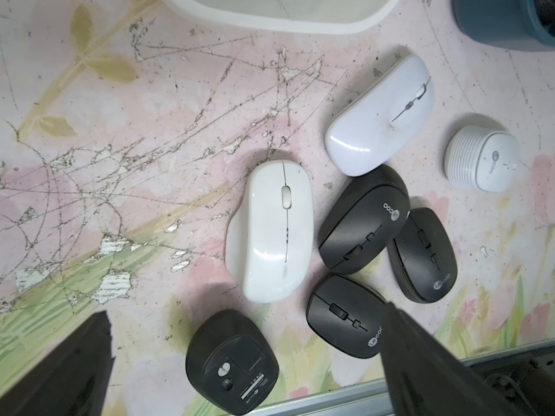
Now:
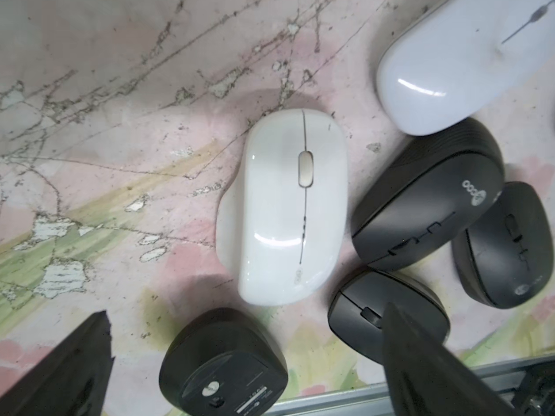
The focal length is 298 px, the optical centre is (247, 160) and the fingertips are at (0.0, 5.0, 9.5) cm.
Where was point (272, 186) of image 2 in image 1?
[266, 207]
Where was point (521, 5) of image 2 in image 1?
[399, 100]
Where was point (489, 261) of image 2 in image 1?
[413, 264]
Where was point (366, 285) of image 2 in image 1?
[332, 286]
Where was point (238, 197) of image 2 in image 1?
[242, 218]
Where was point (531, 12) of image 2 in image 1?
[405, 104]
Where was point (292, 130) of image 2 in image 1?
[277, 172]
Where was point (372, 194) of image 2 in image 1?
[329, 217]
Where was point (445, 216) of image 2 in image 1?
[376, 228]
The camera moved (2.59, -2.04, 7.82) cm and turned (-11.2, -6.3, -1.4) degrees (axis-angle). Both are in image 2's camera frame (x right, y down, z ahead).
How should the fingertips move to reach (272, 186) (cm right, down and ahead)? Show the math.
In image 1: (266, 207)
Lens distortion: small
With the camera's turn undone = (266, 207) rotated by (11.2, 6.3, 1.4) degrees = (298, 149)
Parallax in y = 149 - 186 = -37 px
Pixels from centre = 149 - 160 = -11 px
Depth = (focal length * move down - pixels from centre * move ahead) / parallax = (298 * (-2.04) - (-11) * 7.82) / (-37) = (-607.92 - (-86.02)) / (-37) = -521.9 / (-37) = 14.1 cm
Right of the camera = (x - centre x) * depth / focal length = (272 - 247) * 14.1 / 298 = 1.2 cm
Down from the camera = (y - centre y) * depth / focal length = (186 - 160) * 14.1 / 298 = 1.2 cm
From the fingertips = (right, down, depth) - fingertips = (1.2, 1.2, 14.1) - (0.0, 5.0, 9.5) = (1.2, -3.8, 4.6) cm
Between the fingers? no
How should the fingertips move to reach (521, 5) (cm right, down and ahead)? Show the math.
In image 1: (399, 100)
Lens distortion: small
With the camera's turn undone = (399, 100) rotated by (11.2, 6.3, 1.4) degrees = (457, 34)
Parallax in x = 457 - 521 = -64 px
Pixels from centre = 457 - 247 = 210 px
Depth = (focal length * move right - pixels from centre * move ahead) / parallax = (298 * 2.59 - 210 * 7.82) / (-64) = (771.82 - 1642.2) / (-64) = -870.38 / (-64) = 13.6 cm
Right of the camera: about 12.5 cm
Down from the camera: about -6.6 cm
From the fingertips = (right, down, depth) - fingertips = (12.5, -6.6, 13.6) - (0.0, 5.0, 9.5) = (12.5, -11.6, 4.1) cm
Between the fingers? no
